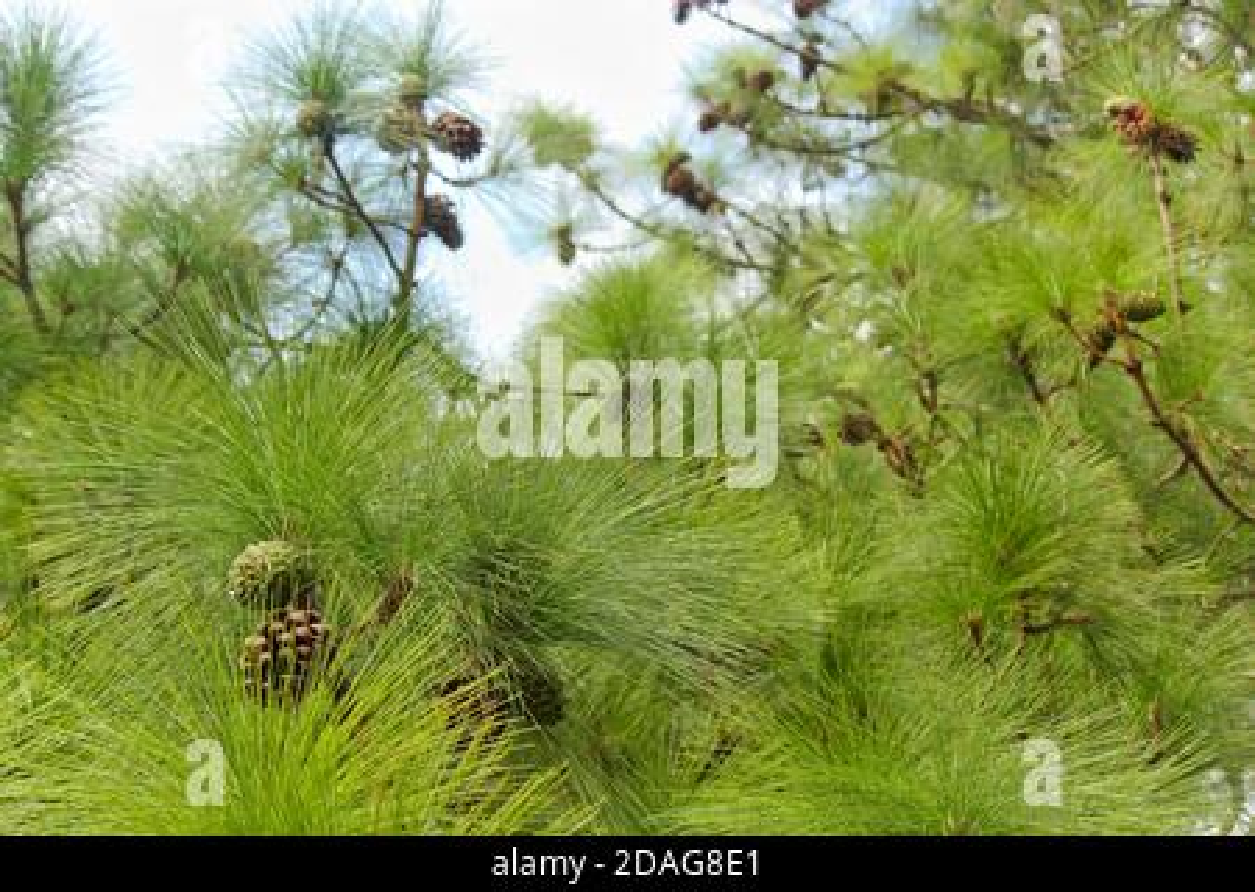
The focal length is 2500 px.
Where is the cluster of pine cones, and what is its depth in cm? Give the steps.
Position in the image: (283, 625)
Opposite edges: (271, 542), (291, 703)
Apparent size = √((291 − 271)² + (703 − 542)²) = 162 px
True size ≈ 12.3 cm
Distance = focal length × true size ÷ apparent size = 2500 × 12.3 ÷ 162 = 189.8 cm
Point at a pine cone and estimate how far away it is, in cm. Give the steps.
Position in the image: (285, 656)
Opposite edges: (257, 698), (316, 611)
Apparent size = √((316 − 257)² + (698 − 611)²) = 105 px
True size ≈ 7.8 cm
Distance = focal length × true size ÷ apparent size = 2500 × 7.8 ÷ 105 = 185.7 cm
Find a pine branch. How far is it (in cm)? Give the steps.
Position in the image: (414, 232)
Opposite edges: (402, 327), (422, 112)
Apparent size = √((422 − 402)² + (327 − 112)²) = 216 px
True size ≈ 23.6 cm
Distance = focal length × true size ÷ apparent size = 2500 × 23.6 ÷ 216 = 273.1 cm
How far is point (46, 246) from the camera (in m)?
2.977
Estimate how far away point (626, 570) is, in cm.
206.8
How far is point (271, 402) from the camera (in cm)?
197.7
